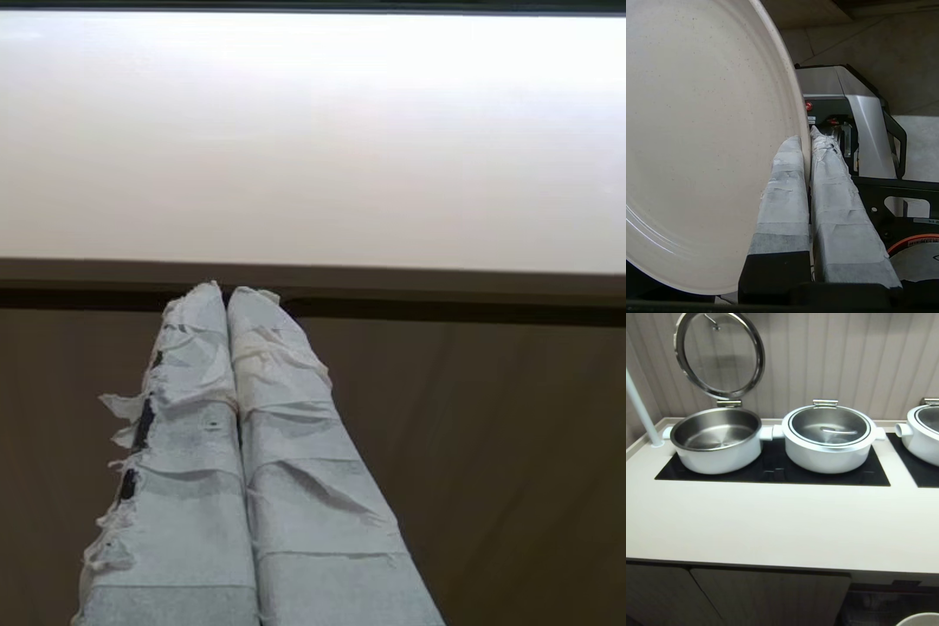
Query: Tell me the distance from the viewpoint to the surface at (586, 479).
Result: 56.6 centimeters
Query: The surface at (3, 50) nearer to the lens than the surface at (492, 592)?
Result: yep
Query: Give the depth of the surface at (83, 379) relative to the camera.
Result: 45.3 centimeters
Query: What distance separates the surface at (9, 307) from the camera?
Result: 40.4 centimeters
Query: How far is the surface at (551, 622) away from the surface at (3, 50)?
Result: 67.5 centimeters
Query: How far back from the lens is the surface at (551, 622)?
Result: 74.3 centimeters
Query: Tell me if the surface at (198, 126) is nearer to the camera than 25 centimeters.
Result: nope
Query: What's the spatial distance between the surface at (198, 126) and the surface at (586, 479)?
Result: 35.4 centimeters
